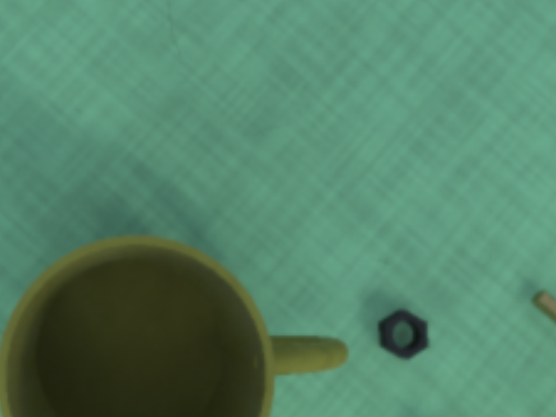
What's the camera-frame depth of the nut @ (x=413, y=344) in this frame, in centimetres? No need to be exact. ~39 centimetres
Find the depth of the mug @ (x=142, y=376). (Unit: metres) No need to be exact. ~0.36 metres
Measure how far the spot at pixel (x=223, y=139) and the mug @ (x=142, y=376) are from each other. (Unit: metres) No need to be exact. ~0.12 metres
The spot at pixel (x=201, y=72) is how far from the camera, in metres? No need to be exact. ~0.39 metres
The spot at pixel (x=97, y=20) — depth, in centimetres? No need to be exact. ~38 centimetres
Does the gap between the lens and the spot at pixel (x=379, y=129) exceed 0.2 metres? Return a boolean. true
